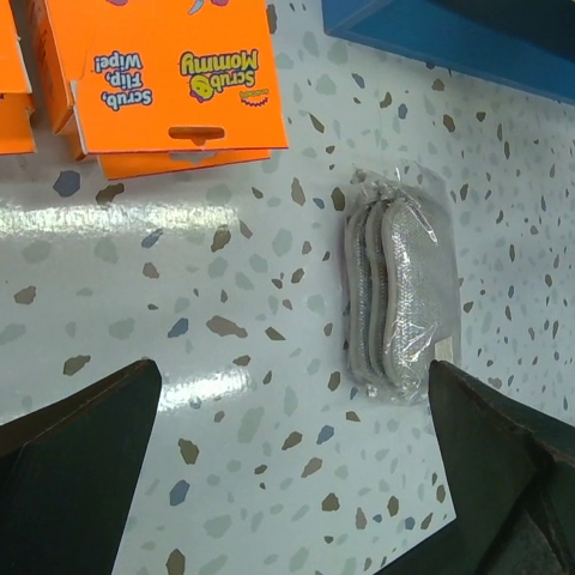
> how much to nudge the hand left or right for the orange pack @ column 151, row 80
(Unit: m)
0.062 left
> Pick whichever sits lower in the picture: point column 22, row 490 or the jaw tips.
point column 22, row 490
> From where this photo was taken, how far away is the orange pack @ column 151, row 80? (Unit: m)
0.197
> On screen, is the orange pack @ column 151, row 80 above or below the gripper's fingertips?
above
